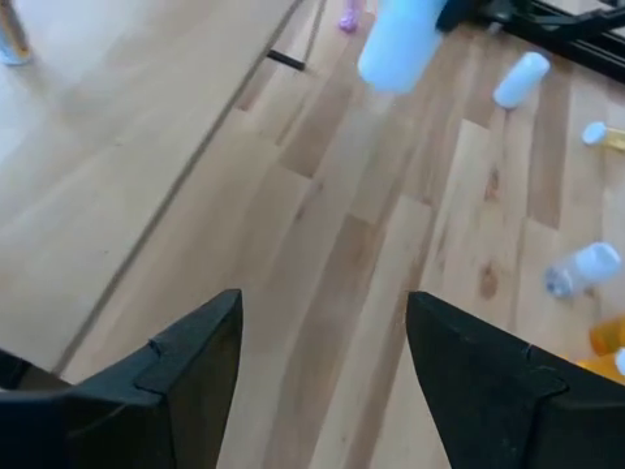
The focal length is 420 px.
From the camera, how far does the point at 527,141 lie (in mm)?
520

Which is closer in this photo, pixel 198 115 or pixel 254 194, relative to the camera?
pixel 198 115

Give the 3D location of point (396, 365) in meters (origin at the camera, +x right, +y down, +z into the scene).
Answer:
(0.071, 0.111, 0.360)

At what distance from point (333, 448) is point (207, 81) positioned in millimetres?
278

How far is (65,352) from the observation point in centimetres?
17.3

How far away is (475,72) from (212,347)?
1.916 ft

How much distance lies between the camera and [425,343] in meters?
0.10

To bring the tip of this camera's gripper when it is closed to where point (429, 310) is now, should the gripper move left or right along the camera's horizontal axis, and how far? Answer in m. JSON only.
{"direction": "right", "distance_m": 0.020}

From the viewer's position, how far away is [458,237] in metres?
0.43

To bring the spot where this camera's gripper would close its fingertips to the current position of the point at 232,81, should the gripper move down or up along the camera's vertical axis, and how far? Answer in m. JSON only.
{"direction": "up", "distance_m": 0.115}

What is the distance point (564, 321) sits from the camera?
16.38 inches

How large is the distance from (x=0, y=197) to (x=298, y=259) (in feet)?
0.77

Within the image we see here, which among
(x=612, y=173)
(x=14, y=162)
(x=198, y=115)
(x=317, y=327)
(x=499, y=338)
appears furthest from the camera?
(x=612, y=173)

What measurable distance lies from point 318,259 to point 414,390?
13.7cm

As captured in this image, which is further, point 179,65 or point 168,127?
point 179,65

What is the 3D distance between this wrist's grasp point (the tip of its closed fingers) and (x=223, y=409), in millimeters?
38

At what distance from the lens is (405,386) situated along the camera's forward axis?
35.4cm

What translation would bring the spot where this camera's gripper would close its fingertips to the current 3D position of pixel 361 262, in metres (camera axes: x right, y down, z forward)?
(0.040, 0.006, 0.285)

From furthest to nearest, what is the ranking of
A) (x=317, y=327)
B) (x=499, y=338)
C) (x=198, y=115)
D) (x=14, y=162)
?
(x=317, y=327), (x=198, y=115), (x=14, y=162), (x=499, y=338)

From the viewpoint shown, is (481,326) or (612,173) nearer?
(481,326)

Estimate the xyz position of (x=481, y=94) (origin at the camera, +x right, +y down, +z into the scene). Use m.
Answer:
(0.212, -0.177, 0.540)

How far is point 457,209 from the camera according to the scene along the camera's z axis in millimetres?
447

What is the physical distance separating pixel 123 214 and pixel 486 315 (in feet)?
1.09

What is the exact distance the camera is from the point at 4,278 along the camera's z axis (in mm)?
180

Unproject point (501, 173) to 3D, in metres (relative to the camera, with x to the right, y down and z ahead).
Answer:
(0.214, -0.068, 0.485)

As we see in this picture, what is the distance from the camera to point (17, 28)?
8.52 inches

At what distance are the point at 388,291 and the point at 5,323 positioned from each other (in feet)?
0.97
